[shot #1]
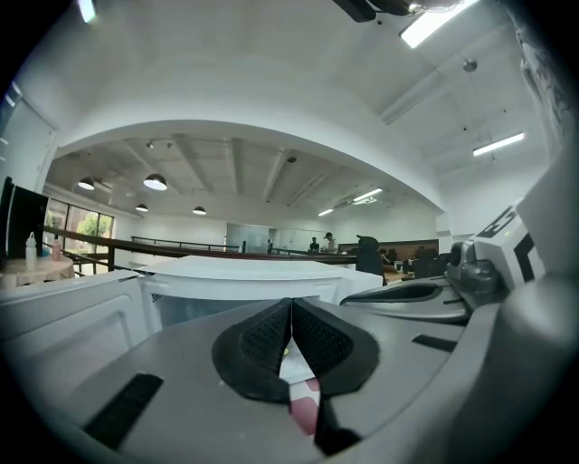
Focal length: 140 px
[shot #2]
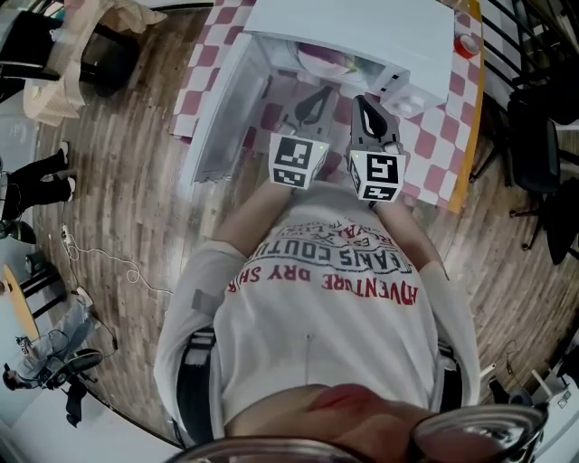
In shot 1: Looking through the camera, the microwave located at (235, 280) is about 0.19 metres away.
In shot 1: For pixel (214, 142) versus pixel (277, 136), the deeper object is pixel (214, 142).
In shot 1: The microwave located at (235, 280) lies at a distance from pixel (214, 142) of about 3.90 metres.
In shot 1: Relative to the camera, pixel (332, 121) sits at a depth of 1.50 metres.
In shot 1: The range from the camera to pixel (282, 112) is 1.26 metres.
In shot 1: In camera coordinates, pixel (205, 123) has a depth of 1.00 metres.
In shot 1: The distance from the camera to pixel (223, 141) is 2.83 metres.
